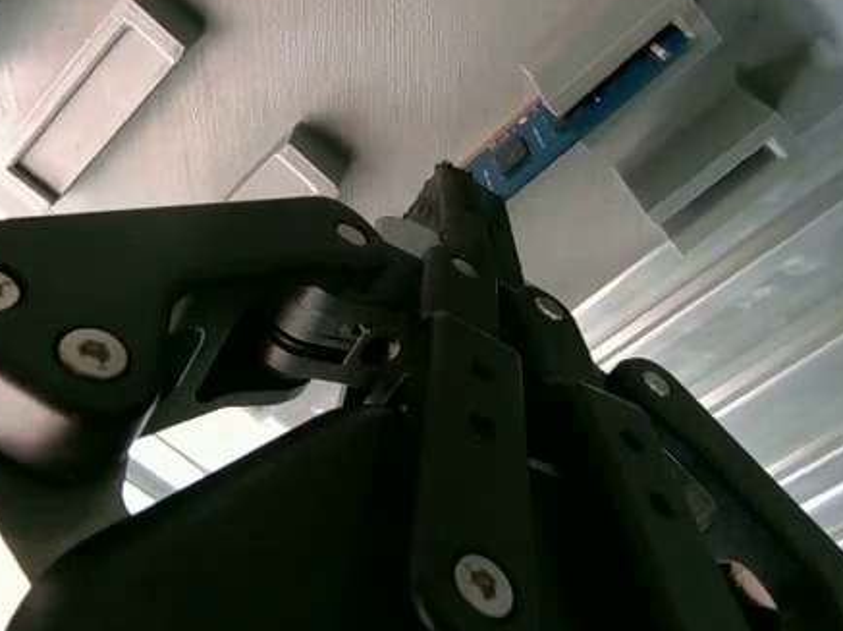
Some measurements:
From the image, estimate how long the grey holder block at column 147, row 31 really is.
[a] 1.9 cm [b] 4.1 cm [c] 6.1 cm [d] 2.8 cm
[c] 6.1 cm
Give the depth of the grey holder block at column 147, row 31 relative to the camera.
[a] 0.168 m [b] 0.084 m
[a] 0.168 m
